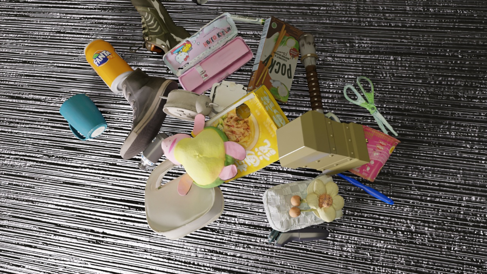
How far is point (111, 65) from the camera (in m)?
0.902
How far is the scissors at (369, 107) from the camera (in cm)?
84.2
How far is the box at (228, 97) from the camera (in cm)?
87.5
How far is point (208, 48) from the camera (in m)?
0.859
